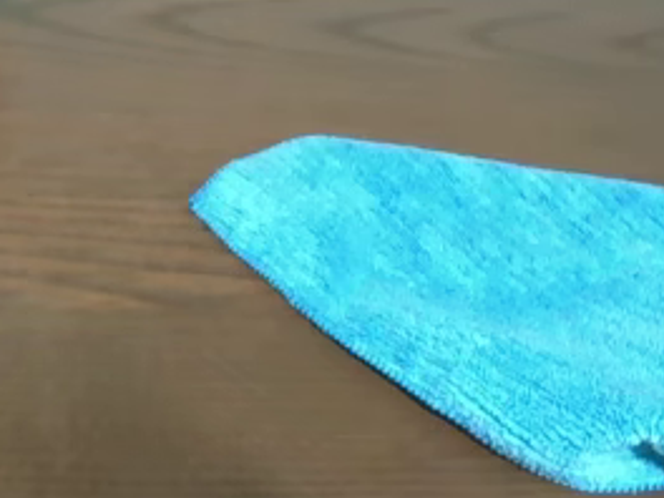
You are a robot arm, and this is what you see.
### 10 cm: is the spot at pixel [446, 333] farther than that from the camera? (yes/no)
Yes.

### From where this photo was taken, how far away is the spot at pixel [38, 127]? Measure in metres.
Roughly 0.40 m.

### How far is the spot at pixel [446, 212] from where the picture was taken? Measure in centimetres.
Somewhere near 40 cm.

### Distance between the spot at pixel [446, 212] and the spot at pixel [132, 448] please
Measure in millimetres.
I get 196 mm.

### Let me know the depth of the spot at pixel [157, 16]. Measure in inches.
Roughly 20 in.

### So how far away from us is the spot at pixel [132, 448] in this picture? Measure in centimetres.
Somewhere near 26 cm.

